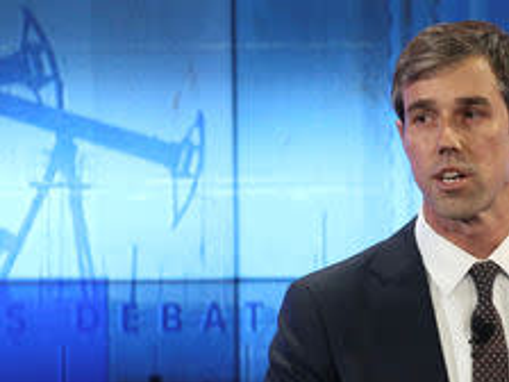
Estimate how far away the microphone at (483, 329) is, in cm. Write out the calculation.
Edges: (481, 313), (481, 347)
True span across the line of sight ≈ 4.0 cm
Span in the image = 347 - 313 = 34 px
Focal length ≈ 10180 px
Distance from the camera = focal length × true span / span in the image = 10180 × 4.0 / 34 = 1197.6 cm
